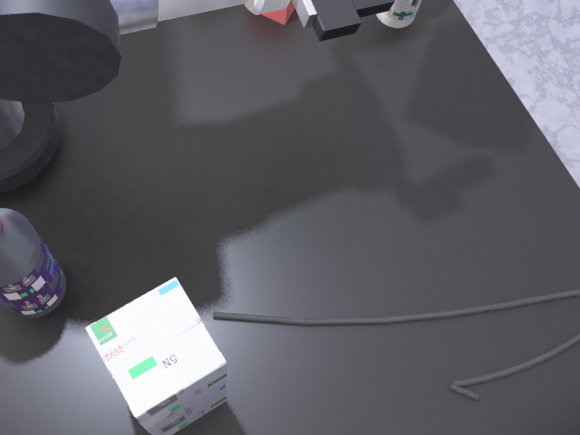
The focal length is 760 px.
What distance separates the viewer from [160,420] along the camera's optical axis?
58.3 centimetres

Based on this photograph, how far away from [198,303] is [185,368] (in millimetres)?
223

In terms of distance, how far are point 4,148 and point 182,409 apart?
326 mm

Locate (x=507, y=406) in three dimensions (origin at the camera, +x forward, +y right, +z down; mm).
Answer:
(732, 210, 183)

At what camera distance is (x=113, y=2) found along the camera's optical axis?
48.4cm

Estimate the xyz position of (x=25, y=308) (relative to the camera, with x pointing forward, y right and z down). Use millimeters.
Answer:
(693, -238, 82)

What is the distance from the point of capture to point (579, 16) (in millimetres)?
2028

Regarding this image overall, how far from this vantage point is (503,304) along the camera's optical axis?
2.501ft

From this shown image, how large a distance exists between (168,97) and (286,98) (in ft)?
0.414

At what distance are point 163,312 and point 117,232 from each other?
0.247 m

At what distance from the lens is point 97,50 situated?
47.6 centimetres

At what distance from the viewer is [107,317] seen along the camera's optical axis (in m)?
0.531

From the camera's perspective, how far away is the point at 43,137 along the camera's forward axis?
75.5 centimetres

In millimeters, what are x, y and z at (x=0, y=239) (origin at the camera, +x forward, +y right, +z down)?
(585, -220, 17)

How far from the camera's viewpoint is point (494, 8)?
201.4 cm

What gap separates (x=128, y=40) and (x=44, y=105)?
130 mm

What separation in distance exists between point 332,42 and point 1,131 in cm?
36.8

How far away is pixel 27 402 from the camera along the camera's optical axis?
69.9 centimetres
